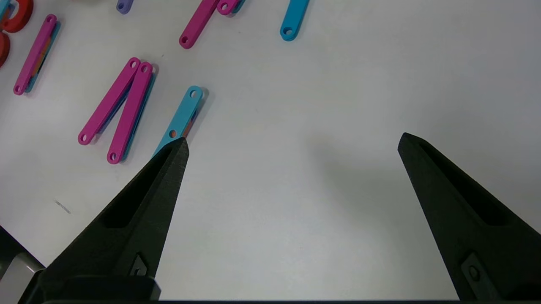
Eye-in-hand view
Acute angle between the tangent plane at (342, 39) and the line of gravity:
90 degrees
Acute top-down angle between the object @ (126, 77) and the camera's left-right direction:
52 degrees
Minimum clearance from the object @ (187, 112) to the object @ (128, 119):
44 mm
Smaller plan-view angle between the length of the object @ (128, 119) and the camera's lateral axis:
71 degrees
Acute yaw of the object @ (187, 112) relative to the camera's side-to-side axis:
60 degrees
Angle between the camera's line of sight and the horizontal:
69 degrees
